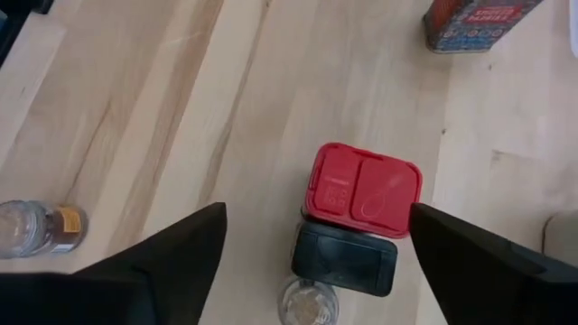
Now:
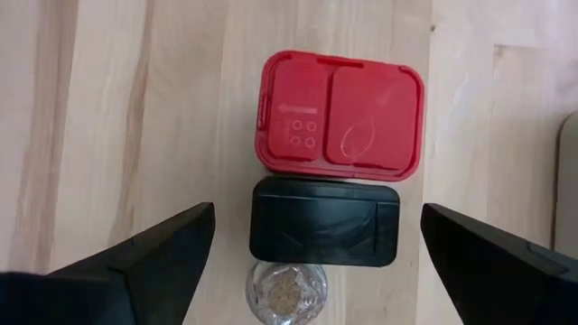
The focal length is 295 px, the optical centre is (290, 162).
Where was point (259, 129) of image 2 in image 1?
[310, 189]
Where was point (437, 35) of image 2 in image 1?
[446, 137]
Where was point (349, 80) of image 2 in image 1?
[372, 167]
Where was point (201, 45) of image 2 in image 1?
[271, 120]
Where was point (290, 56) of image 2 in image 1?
[337, 146]
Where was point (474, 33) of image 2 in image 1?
[477, 140]
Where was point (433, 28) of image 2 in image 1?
[443, 132]
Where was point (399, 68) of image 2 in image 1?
[406, 163]
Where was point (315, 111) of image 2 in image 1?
[347, 184]
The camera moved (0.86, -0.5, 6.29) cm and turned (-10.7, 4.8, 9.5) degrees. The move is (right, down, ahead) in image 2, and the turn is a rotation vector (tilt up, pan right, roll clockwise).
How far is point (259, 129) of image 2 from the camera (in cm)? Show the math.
In image 1: (310, 189)
Lens distortion: small
Without the rotation = (310, 189) rotated by (10.7, -4.8, -9.5) degrees = (285, 132)
Shift in x = 285 - 259 = 26 px
Pixels from centre = 285 - 290 = -5 px
Depth = (focal length · move right - pixels from centre · move ahead) / shift = (295 · 0.86 - (-5) · 6.29) / 26 = (253.7 - (-31.45)) / 26 = 285.15 / 26 = 11.0 cm
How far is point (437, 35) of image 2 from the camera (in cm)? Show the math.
In image 1: (446, 137)
Lens distortion: small
Without the rotation = (446, 137) rotated by (10.7, -4.8, -9.5) degrees = (411, 58)
Shift in x = 411 - 437 = -26 px
Pixels from centre = 411 - 290 = 121 px
Depth = (focal length · move right - pixels from centre · move ahead) / shift = (295 · 0.86 - 121 · 6.29) / (-26) = (253.7 - 761.09) / (-26) = -507.39 / (-26) = 19.5 cm
